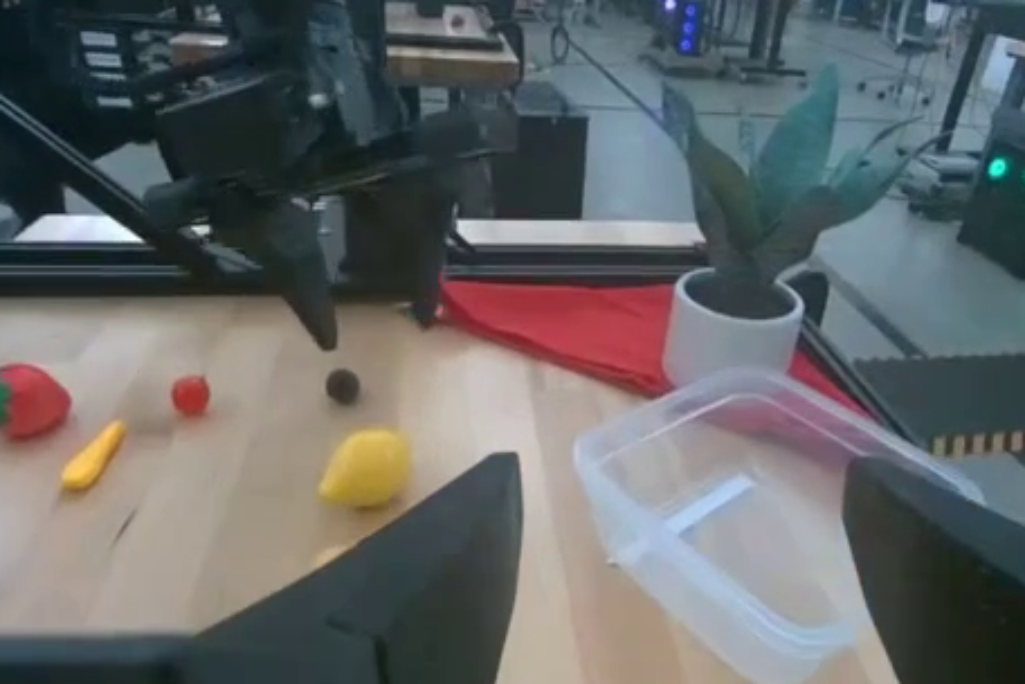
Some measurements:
Relative to the red toy strawberry located at (23,401), how far left/right, up/down and forward/back is the small carrot located at (88,464), using the camera's directions?
Answer: Right: 5.0 cm, down: 3.7 cm and back: 1.4 cm.
To reach the red toy strawberry located at (23,401), which way would the yellow lemon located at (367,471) need to slide across the image, right or left?
Answer: Left.
Given a 7 cm finger opening, is the yellow lemon too wide? True or false?
Answer: False.
